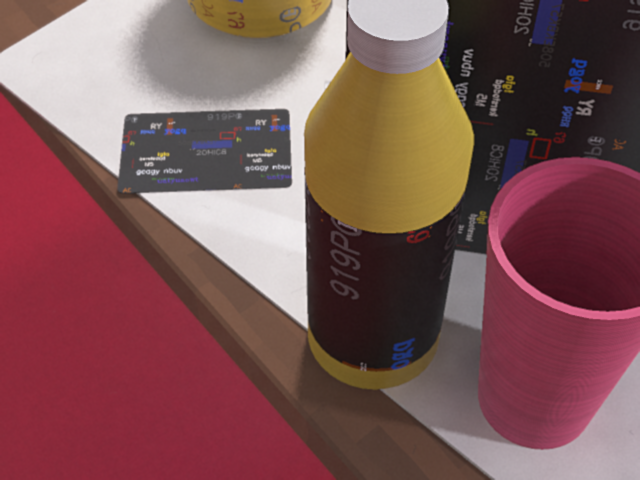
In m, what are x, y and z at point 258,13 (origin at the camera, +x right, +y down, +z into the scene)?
(-0.033, -0.122, 0.542)

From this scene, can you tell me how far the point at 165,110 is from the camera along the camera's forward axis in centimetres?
52.9

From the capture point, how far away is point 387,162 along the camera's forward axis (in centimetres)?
32.2

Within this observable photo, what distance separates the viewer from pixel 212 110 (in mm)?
529

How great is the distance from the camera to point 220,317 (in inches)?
17.85

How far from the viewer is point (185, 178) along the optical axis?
49.9cm

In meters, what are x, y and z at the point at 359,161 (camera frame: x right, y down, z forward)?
(0.013, -0.025, 0.324)

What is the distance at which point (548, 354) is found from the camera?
34.2 centimetres

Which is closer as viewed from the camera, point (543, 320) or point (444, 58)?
point (543, 320)

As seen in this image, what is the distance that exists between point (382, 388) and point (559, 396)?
0.284 ft

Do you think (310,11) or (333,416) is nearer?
(333,416)

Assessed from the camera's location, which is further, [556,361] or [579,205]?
[579,205]

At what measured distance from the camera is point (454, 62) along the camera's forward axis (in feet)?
1.25

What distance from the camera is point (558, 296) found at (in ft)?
1.33

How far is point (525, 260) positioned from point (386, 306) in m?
0.06

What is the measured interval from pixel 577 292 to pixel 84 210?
129.4 cm

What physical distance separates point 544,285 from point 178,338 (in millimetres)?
1101

